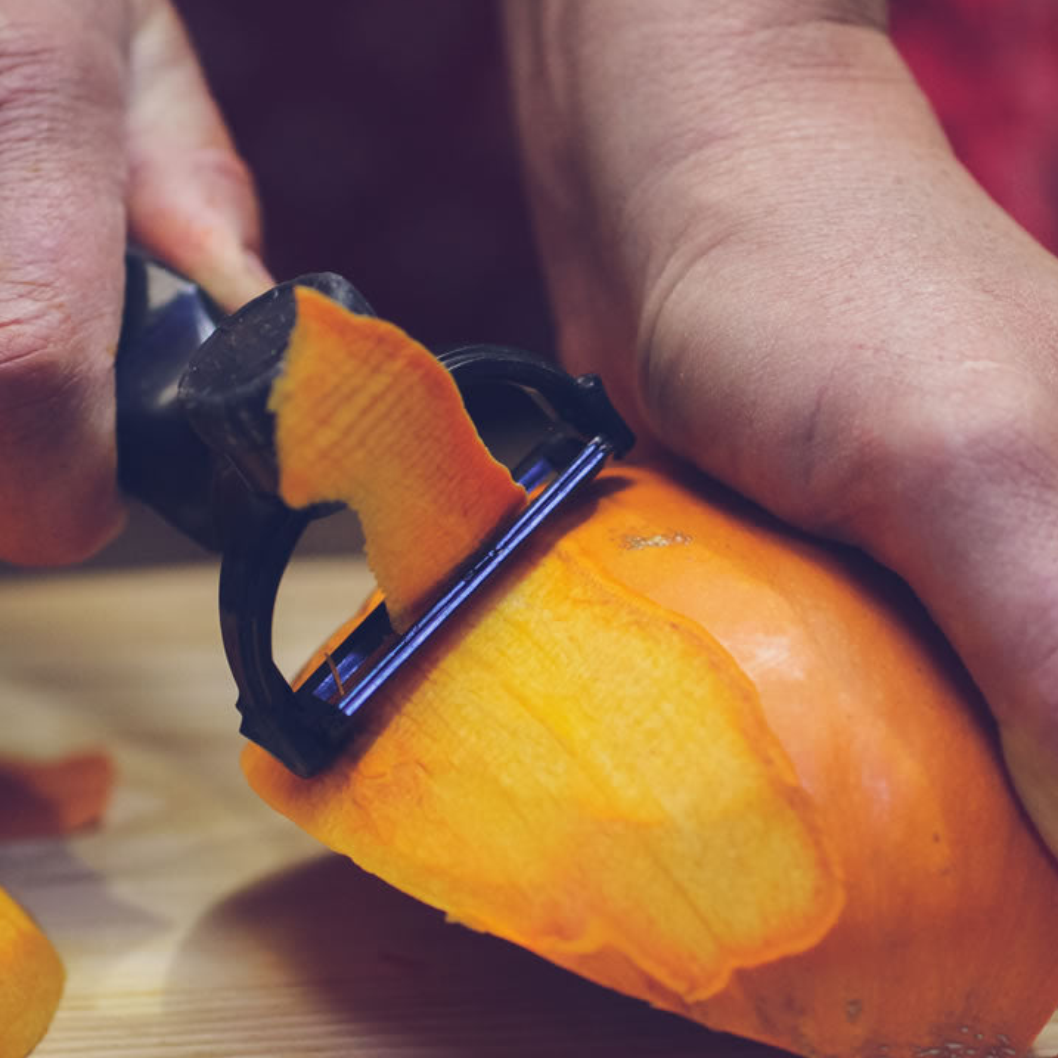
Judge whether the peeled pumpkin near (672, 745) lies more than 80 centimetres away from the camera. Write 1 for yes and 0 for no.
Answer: 0
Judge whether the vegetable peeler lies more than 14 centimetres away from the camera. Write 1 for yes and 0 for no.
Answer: 1
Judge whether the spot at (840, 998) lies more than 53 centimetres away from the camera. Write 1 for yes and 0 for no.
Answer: 0
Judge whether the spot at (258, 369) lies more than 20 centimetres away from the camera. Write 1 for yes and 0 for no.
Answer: 1
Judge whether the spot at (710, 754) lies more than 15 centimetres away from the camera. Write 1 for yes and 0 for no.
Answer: 1
